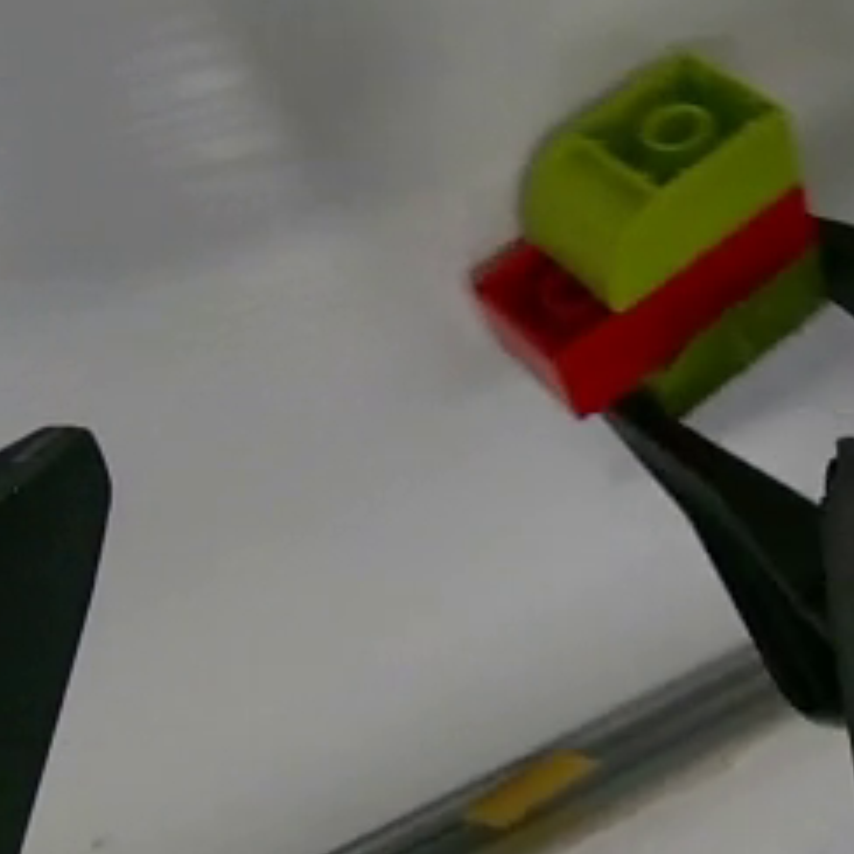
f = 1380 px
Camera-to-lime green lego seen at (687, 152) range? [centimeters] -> 26.3 cm.
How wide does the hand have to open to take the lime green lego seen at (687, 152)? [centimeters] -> 5.1 cm.
